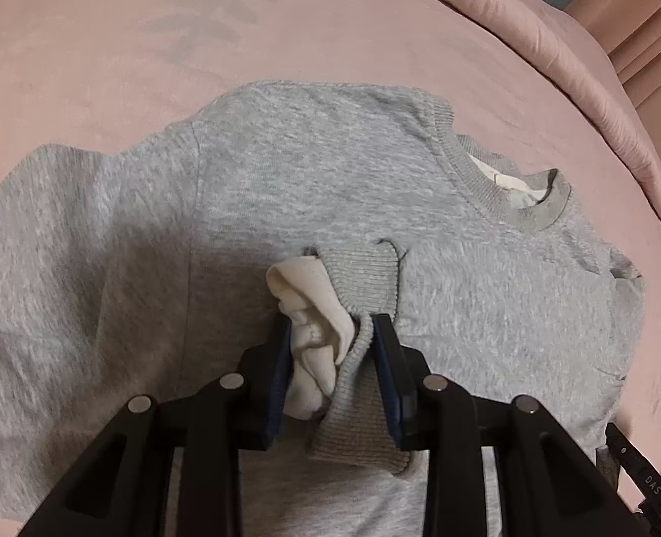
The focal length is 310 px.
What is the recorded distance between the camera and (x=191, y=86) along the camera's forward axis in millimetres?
131

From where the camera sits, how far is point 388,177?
0.492 ft

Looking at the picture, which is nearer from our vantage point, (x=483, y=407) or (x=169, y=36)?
(x=483, y=407)

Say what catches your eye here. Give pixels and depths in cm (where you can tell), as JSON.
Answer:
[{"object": "ribbed sleeve cuff", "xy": [362, 280], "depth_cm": 11.8}, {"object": "pink bedsheet", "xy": [79, 42]}]

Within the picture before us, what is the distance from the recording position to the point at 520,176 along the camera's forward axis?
0.653ft

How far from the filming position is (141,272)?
3.91 inches

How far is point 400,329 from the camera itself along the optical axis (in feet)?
0.414

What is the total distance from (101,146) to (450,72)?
0.880 ft

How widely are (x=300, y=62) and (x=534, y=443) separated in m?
0.210

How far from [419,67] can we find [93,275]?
0.840ft

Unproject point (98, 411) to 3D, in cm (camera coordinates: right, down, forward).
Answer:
(-8.2, 5.3, 7.9)

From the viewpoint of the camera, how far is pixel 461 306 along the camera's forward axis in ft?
0.464

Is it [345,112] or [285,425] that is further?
[345,112]

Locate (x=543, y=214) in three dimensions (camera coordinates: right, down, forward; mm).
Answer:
(157, -37, 188)

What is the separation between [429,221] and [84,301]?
0.520ft

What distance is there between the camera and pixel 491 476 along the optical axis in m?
0.117

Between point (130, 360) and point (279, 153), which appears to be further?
point (279, 153)

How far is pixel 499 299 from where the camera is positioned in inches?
5.95
